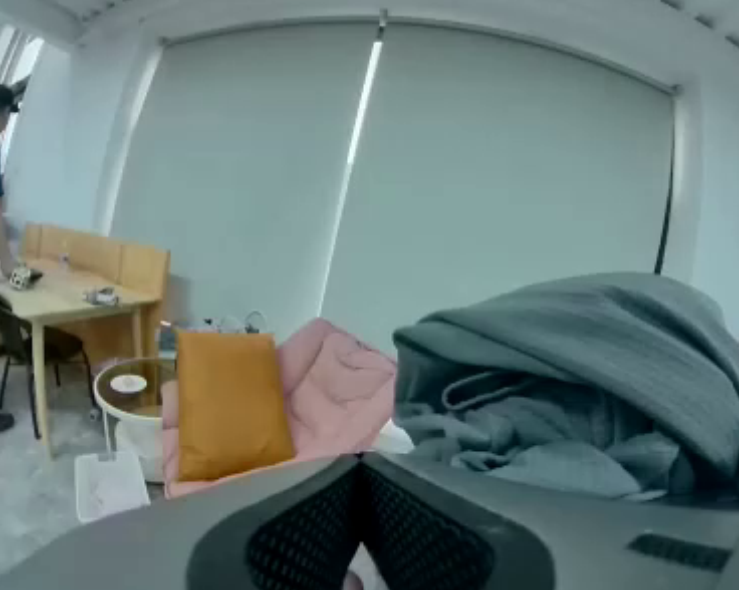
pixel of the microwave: not found
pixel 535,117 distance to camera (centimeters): 131
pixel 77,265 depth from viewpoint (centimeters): 160
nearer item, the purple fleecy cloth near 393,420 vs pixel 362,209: not in frame
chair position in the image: 330,378
